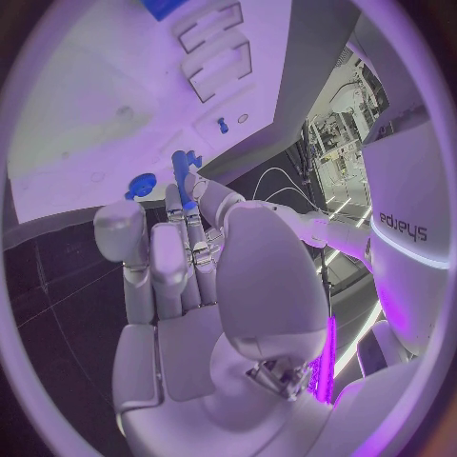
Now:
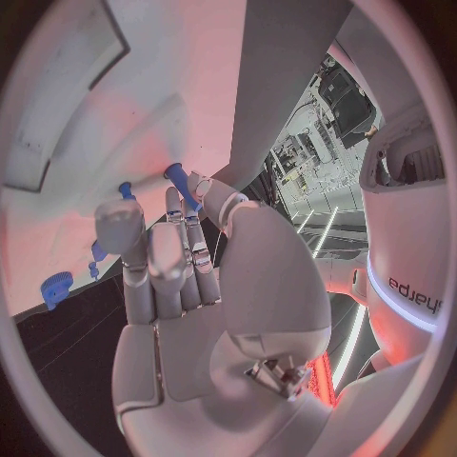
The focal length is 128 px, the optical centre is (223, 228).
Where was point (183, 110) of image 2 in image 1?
[253, 90]
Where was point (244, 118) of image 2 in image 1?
[283, 95]
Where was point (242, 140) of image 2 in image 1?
[281, 108]
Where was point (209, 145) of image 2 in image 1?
[262, 108]
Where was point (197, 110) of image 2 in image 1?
[259, 90]
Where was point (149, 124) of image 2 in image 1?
[240, 93]
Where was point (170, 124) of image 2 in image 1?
[247, 95]
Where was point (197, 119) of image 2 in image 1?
[258, 94]
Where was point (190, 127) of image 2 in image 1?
[255, 97]
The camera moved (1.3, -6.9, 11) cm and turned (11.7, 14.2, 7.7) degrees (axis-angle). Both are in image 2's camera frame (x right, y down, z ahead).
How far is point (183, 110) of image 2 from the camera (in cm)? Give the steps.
Match in image 1: (253, 90)
Lens distortion: too large to triangulate
Estimated depth ≈ 7.6 cm
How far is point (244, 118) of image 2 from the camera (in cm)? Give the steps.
Match in image 1: (283, 95)
Lens distortion: too large to triangulate
Estimated depth ≈ 13.4 cm
